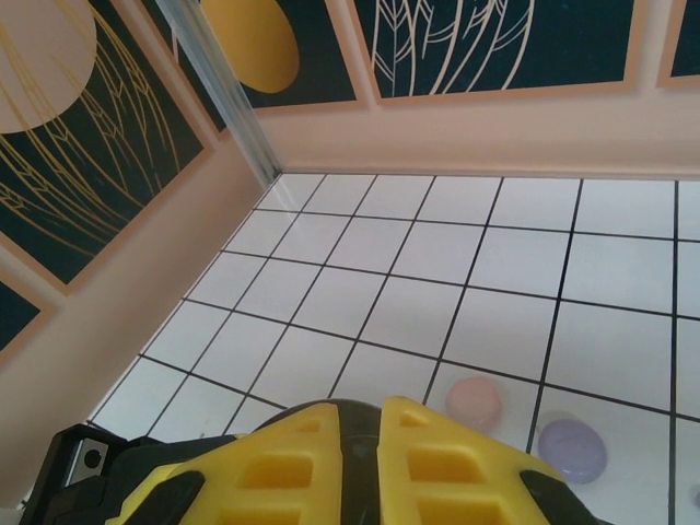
Taking depth into account, the point at x=106, y=466 and the lilac round case at x=571, y=448 are 33.0 centimeters apart.
Of the white tiled table at x=383, y=273 and the pink round case at x=473, y=404, the more remote from the camera is the white tiled table.
In this image, the depth of the lilac round case at x=571, y=448 is roughly 33.8 centimeters.
The range from the camera to the point at x=536, y=283 is 47.4 centimeters.
Depth comparison of the point at x=696, y=280 and the point at x=106, y=466: the farther is the point at x=696, y=280.
The direct distance between the white tiled table at x=383, y=273 and the pink round case at x=473, y=404 works out to 21.5 centimeters.
The point at x=199, y=179 has a depth from the camera of 73.5 centimeters.
As the crow flies, the point at x=536, y=283 to the point at x=548, y=479 is 45.0 centimeters.
